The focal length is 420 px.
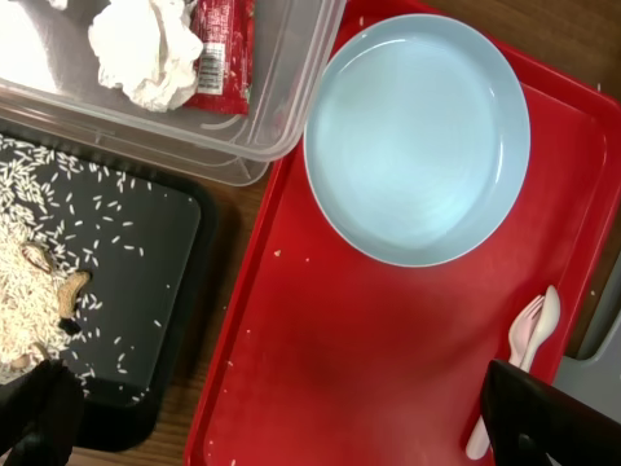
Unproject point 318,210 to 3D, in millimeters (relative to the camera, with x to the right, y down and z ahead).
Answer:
(6, -17, 323)

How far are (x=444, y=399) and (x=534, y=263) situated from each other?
0.475ft

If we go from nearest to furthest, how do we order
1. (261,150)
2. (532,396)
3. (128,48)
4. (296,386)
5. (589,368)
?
(532,396), (261,150), (128,48), (296,386), (589,368)

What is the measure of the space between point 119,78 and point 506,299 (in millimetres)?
356

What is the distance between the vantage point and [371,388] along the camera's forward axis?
0.354 metres

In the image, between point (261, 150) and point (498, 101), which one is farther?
point (498, 101)

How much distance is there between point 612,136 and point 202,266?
37.0 cm

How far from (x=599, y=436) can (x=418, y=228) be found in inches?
11.34

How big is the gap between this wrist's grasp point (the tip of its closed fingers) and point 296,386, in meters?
0.256

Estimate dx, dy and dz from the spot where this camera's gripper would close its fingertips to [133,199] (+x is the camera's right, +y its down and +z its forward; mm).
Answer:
(-116, -57, 191)

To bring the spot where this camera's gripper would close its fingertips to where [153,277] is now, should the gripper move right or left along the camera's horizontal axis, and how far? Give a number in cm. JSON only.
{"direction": "left", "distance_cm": 10.6}

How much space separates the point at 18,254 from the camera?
0.267 meters

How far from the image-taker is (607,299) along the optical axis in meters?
0.409

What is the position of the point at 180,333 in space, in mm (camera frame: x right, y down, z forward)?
(-96, 74, 302)

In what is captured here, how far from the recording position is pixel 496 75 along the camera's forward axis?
336mm

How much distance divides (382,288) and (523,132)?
0.167 m

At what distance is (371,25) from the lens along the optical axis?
0.319 meters

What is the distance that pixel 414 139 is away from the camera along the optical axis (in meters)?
0.338

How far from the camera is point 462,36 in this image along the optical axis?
0.327 meters

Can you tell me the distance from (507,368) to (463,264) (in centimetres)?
29.1

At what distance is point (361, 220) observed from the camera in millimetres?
332

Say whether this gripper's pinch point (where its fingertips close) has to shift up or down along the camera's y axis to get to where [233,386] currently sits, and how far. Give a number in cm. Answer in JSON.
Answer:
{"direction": "down", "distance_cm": 8.4}

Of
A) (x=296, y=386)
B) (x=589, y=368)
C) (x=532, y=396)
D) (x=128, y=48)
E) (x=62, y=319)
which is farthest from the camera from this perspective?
(x=589, y=368)

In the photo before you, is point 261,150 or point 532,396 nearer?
point 532,396

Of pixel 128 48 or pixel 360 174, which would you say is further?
pixel 360 174

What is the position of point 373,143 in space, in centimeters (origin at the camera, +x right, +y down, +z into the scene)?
(4.8, -6.9, 32.8)

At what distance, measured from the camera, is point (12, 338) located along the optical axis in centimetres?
27.1
